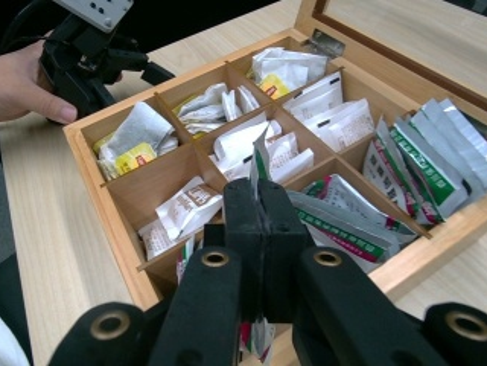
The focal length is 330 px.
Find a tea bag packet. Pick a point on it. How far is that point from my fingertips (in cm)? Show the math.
Where the fingertips would meet: at (247, 202), depth ~ 11.2 cm
Tea bag packet: at (194, 205), depth ~ 22.5 cm
Forward = object depth - fingertip depth = 22.5 - 11.2 = 11.3 cm
Right of the fingertips ~ -2.7 cm
Down from the fingertips ~ 0.9 cm
Straight-line distance = sqrt(forward**2 + right**2 + down**2) = sqrt(11.3**2 + (-2.7)**2 + 0.9**2) = 11.7 cm
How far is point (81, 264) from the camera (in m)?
0.272
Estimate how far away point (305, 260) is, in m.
0.071
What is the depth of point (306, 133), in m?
0.231
